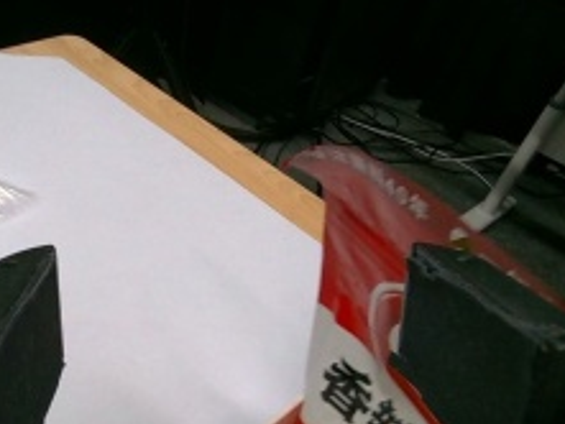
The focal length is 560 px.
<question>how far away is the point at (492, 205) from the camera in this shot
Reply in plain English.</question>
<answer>Relative to the camera, the point at (492, 205) sits at a depth of 1760 mm.</answer>
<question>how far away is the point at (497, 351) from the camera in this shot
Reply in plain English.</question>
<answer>Relative to the camera, the point at (497, 351) sits at a depth of 80 mm.</answer>
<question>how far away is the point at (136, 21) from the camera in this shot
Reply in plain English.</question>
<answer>Relative to the camera, the point at (136, 21) sits at a depth of 1573 mm.</answer>
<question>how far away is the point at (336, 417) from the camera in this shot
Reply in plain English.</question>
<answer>Relative to the camera, the point at (336, 417) sits at a depth of 263 mm.</answer>
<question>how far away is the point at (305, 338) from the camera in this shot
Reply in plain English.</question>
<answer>Relative to the camera, the point at (305, 338) sits at a depth of 406 mm.</answer>
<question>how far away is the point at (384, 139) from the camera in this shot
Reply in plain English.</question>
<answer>Relative to the camera, the point at (384, 139) sits at a depth of 2039 mm.</answer>
